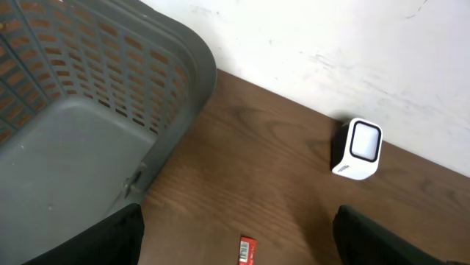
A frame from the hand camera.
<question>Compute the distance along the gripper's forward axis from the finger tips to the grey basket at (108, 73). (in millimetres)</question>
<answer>313 millimetres</answer>
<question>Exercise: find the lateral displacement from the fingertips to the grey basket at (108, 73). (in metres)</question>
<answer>0.207 metres left</answer>
